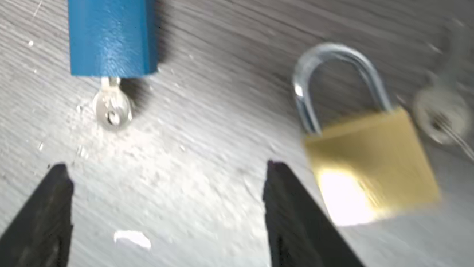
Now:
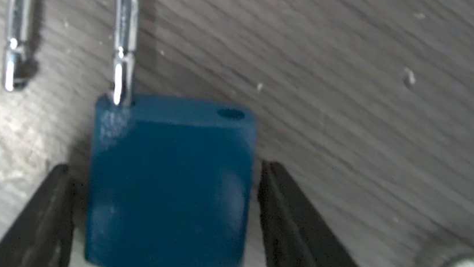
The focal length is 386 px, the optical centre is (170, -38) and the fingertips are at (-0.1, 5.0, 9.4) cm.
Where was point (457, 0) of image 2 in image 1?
out of view
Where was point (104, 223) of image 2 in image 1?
[75, 51]
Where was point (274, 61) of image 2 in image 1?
out of view
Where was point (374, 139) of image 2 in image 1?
out of view
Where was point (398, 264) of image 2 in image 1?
[280, 65]
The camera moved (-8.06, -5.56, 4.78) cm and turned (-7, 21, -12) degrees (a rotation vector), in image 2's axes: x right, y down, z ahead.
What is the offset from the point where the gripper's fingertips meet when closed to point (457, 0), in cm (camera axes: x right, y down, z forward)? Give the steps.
Match in image 1: out of view, so can't triangulate
Depth ≈ 10.1 cm
Right of the camera = (x - centre x) * depth / focal length = (457 - 170) * 10.1 / 386 = 7.5 cm
Down from the camera = (y - centre y) * depth / focal length = (0 - (-38)) * 10.1 / 386 = 1.0 cm
From the fingertips = (right, down, depth) - fingertips = (7.5, 1.0, 10.1) - (-0.1, 5.0, 9.4) = (7.6, -4.0, 0.7) cm
Between the fingers? no
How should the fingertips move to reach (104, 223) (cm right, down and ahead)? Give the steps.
Match in image 1: (75, 51)
Lens distortion: small
Corrected for the turn = (75, 51) rotated by (7, -21, 12) degrees = (-109, -27)
Disparity in y = -27 - 223 = -250 px
Pixels from centre = -27 - (-38) = 11 px
Depth = (focal length * move down - pixels from centre * move ahead) / disparity = (386 * (-5.56) - 11 * 4.78) / (-250) = (-2146.16 - 52.58) / (-250) = -2198.74 / (-250) = 8.8 cm
Right of the camera ≈ -1.5 cm
Down from the camera ≈ 5.6 cm
From the fingertips = (right, down, depth) - fingertips = (-1.5, 5.6, 8.8) - (-0.1, 5.0, 9.4) = (-1.4, 0.6, -0.6) cm
Between the fingers? yes
